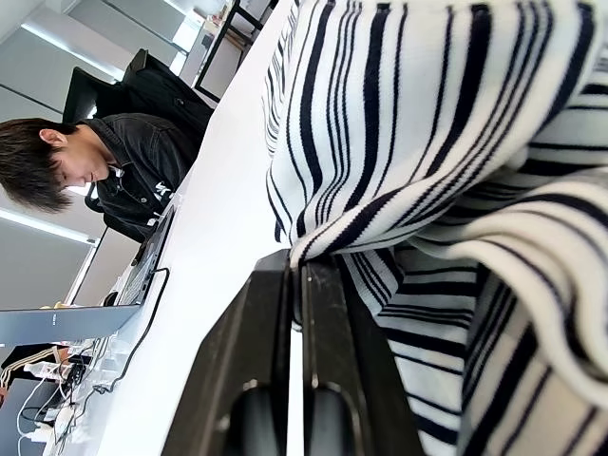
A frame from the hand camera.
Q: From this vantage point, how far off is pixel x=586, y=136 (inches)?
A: about 2.9 inches
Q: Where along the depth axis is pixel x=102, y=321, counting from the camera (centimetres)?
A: about 59.7 centimetres
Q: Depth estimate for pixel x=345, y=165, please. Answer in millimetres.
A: about 97 millimetres
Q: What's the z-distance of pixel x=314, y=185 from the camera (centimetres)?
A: about 10.3 centimetres
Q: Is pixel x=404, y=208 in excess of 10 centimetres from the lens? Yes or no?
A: no
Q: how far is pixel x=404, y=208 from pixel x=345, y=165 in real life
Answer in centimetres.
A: about 3.1 centimetres
